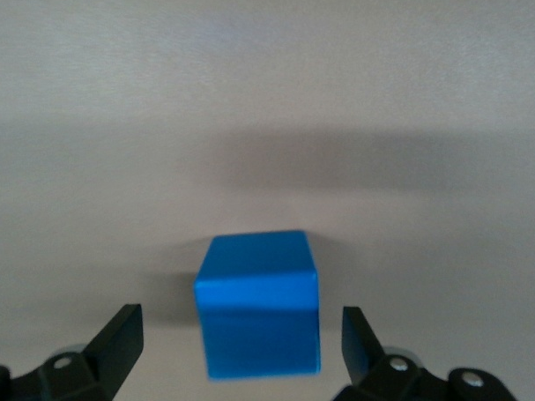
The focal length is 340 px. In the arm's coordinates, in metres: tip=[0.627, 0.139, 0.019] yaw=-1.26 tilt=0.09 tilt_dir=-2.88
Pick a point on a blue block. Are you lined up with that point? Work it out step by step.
Blue block: pixel (259, 313)
Going straight down, the gripper lands at: (245, 314)
Error right in the picture ≈ 0.008 m
Error up in the picture ≈ 0.015 m
Picture right, in the arm's axes = (cos(yaw), sin(yaw)) = (cos(-1.26), sin(-1.26)) = (0.306, -0.952)
Picture up, in the arm's axes = (-sin(yaw), cos(yaw)) = (0.952, 0.306)
Move = error right × picture right + error up × picture up = 0.008 × (0.306, -0.952) + 0.015 × (0.952, 0.306) = (0.017, -0.003) m
Goal = tip + move = (0.627, 0.139) + (0.017, -0.003) = (0.644, 0.136) m
Distance to move = √(0.017² + (-0.003)²) = 0.017 m
Lined up (within 0.02 m)? 0.017 < 0.02, so yes
